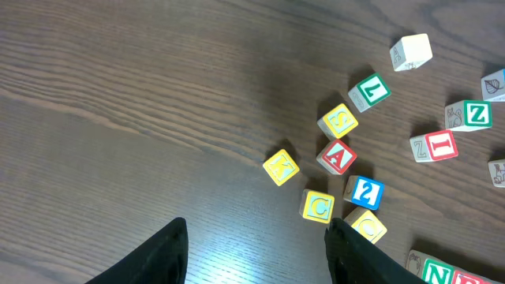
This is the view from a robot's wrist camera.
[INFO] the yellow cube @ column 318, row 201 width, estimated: 0.034 m
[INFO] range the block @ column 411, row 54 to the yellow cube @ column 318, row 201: 0.198 m
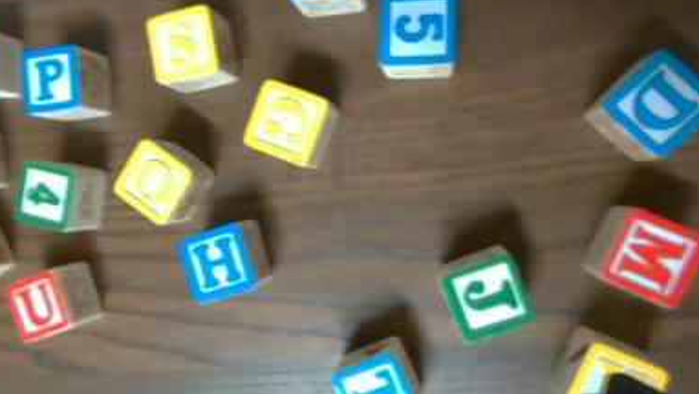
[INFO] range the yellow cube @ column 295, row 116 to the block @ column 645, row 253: 0.148 m
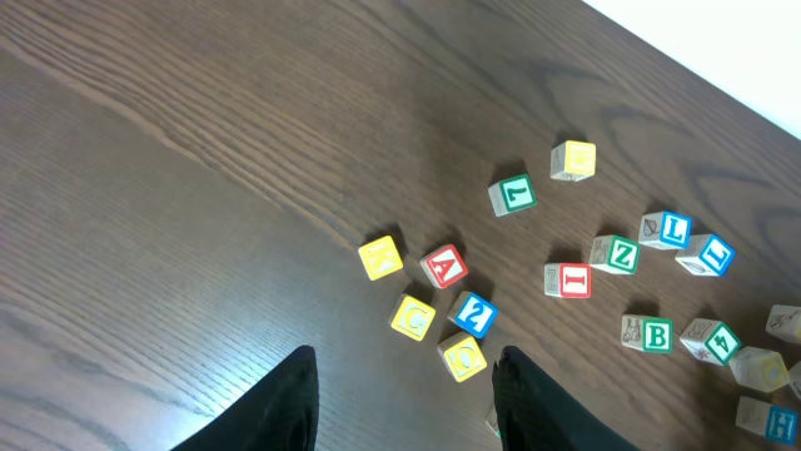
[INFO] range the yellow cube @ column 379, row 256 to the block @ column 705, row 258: 0.312 m
